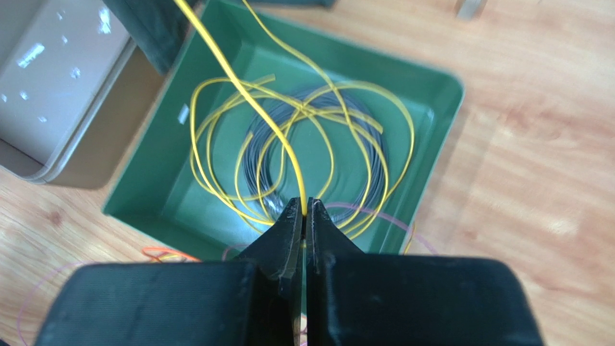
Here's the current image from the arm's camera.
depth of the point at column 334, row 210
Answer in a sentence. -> The estimated depth of the point at column 334, row 210 from the camera is 25.6 cm.
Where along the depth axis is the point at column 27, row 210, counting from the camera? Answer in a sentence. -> From where the picture was taken, the point at column 27, row 210 is about 30.2 cm away.
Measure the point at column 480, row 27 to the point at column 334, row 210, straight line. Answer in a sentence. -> The segment joining the point at column 480, row 27 and the point at column 334, row 210 has a length of 20.4 cm.
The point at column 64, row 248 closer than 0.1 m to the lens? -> nope
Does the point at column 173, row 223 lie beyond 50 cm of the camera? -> nope
